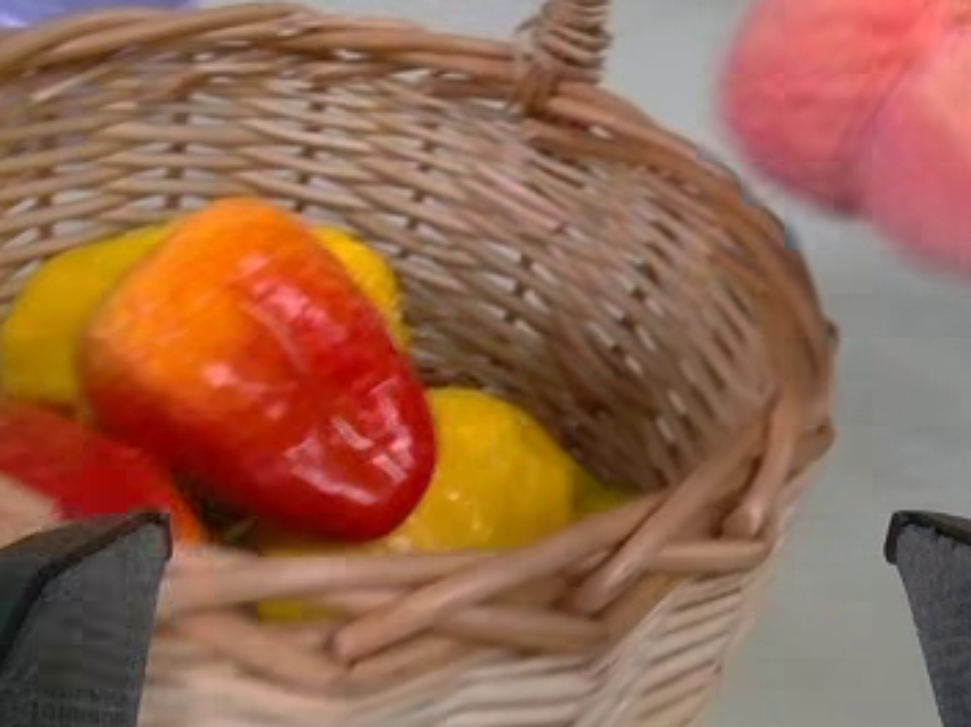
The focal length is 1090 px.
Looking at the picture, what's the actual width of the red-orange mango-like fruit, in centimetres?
6.9
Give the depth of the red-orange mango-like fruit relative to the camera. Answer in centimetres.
19.5
